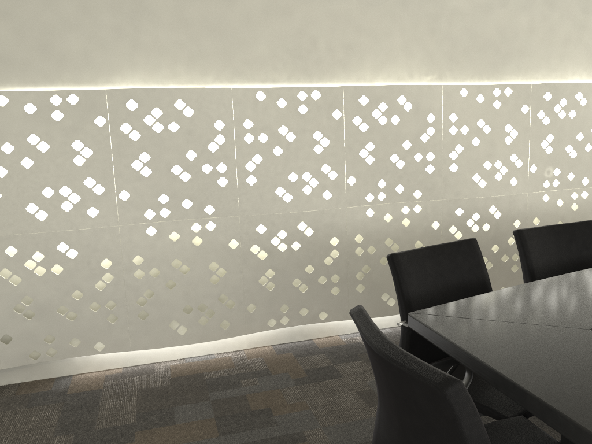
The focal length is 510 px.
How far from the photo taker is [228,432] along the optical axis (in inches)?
80.6

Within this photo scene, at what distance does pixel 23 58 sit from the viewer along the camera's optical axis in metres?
2.35

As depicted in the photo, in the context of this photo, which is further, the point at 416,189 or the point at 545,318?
the point at 416,189

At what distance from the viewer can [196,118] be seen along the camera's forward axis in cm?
253

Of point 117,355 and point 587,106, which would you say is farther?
point 587,106

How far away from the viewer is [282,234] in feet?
9.23

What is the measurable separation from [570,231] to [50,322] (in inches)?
94.9

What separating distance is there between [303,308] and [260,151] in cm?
92

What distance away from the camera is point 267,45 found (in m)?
2.65

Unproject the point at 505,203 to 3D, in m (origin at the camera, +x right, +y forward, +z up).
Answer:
(1.26, 3.09, 0.11)

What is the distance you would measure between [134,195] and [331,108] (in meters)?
1.11

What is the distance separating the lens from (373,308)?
9.68 ft

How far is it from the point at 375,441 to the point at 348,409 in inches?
38.4

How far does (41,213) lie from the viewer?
97.2 inches

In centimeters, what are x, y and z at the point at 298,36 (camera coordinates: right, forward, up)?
(1, 268, 97)

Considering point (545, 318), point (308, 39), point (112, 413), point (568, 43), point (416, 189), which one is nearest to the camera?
point (545, 318)

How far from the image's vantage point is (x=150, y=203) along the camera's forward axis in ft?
8.38

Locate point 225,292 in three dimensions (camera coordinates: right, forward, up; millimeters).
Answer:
(-371, 2709, -374)

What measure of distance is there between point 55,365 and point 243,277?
1035 millimetres

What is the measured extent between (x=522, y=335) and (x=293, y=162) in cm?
168

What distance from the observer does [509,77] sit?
306 centimetres

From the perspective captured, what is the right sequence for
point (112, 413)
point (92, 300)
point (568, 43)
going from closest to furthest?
point (112, 413)
point (92, 300)
point (568, 43)

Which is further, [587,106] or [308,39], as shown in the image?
[587,106]
